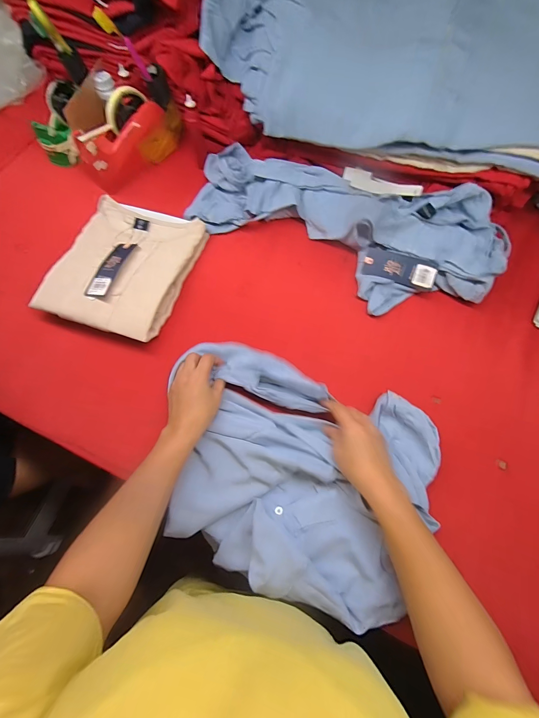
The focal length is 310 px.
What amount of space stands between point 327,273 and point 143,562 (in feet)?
1.685

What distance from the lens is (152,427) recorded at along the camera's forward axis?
481mm

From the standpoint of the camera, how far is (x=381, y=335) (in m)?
0.522

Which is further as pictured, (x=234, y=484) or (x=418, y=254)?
(x=418, y=254)

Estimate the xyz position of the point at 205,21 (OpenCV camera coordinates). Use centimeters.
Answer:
(-10.6, -56.2, 50.9)

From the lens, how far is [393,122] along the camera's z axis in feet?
1.617

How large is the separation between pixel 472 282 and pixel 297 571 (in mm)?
501

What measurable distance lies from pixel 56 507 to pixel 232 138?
4.019 feet

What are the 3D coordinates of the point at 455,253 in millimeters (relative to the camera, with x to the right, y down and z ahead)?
(305, -173, 500)

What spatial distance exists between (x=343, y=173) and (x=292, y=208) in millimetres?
142

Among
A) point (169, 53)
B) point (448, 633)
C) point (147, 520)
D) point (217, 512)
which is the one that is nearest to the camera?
point (448, 633)

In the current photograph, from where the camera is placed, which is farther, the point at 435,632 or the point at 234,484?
the point at 234,484

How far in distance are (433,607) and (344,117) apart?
2.241 ft

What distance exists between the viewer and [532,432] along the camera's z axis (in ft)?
1.511

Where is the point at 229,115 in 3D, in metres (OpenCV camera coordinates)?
(-0.081, -0.495, 0.620)

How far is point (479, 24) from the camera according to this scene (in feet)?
1.522

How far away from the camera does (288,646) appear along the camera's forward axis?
0.250 m

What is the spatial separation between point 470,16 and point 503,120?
6.85 inches

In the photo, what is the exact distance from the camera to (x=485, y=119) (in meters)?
0.464

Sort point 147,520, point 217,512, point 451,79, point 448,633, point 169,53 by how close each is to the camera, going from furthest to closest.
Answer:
point 169,53, point 451,79, point 217,512, point 147,520, point 448,633

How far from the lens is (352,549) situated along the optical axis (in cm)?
38.6

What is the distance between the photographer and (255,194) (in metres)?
0.582

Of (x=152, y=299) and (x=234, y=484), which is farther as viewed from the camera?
(x=152, y=299)
